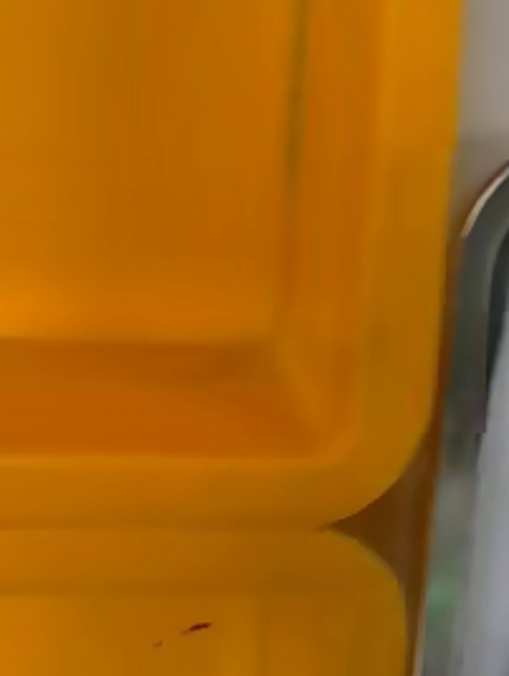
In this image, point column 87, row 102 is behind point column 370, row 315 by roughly 4.5 centimetres.
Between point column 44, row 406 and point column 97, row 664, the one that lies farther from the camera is point column 97, row 664.
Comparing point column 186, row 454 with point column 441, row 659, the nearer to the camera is point column 186, row 454.
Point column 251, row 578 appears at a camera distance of 21.1 centimetres.
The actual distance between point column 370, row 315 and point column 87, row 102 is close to 9.5 centimetres.
